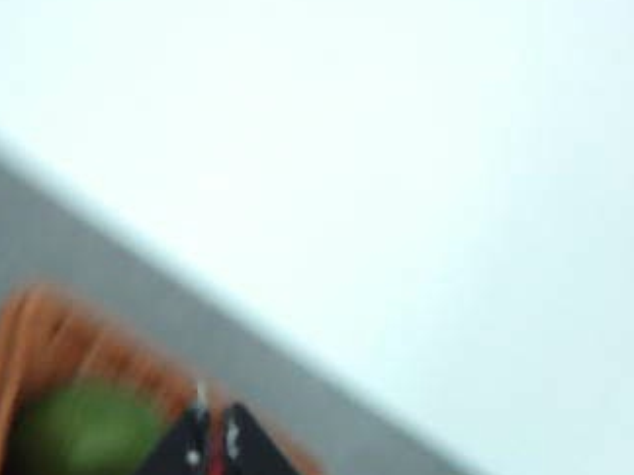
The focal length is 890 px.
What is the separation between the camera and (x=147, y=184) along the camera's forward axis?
2.451 ft

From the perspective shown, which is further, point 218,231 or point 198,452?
point 218,231

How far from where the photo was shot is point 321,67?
735 mm

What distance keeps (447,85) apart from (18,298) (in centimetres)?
48.1

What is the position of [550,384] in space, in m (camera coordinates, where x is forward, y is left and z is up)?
(0.898, -0.225, -0.142)

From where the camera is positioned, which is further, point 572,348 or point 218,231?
point 572,348

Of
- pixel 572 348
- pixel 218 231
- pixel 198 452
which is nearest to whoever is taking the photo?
pixel 198 452

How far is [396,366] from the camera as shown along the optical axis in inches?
33.82

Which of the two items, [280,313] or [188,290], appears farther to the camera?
[280,313]

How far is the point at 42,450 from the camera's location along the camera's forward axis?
34.5 cm

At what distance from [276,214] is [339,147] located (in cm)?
8.0

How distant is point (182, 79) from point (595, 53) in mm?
345

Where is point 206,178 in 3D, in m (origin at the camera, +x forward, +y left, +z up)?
(0.755, 0.094, 0.050)

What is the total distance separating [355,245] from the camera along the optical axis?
80.4cm

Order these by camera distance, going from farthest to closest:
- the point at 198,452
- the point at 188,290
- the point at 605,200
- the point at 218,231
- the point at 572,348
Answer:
the point at 572,348
the point at 605,200
the point at 218,231
the point at 188,290
the point at 198,452

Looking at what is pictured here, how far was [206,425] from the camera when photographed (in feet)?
0.397

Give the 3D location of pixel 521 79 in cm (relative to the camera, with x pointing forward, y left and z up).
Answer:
(76.9, -17.1, 13.4)

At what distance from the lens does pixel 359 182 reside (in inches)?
30.76

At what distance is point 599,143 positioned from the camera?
2.643 ft

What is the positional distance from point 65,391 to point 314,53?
1.459 feet

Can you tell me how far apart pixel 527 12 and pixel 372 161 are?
0.172 m

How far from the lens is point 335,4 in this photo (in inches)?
28.22

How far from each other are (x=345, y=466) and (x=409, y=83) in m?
0.317
